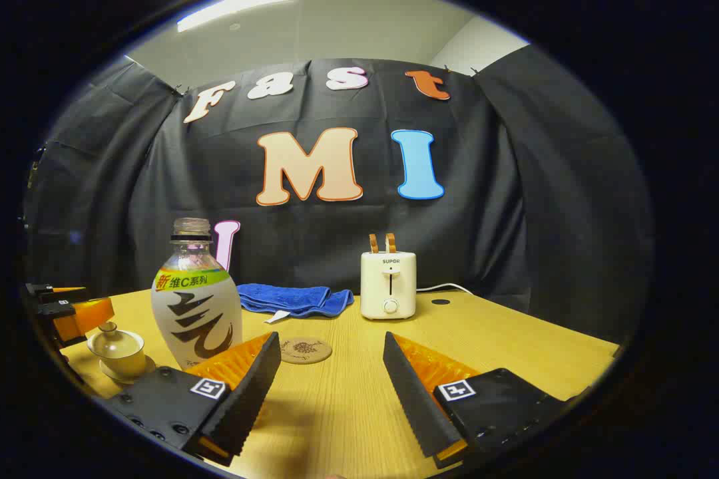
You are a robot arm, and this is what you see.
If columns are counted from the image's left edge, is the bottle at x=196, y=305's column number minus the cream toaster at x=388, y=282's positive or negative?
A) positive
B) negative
B
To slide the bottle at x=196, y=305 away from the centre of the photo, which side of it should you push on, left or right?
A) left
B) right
B
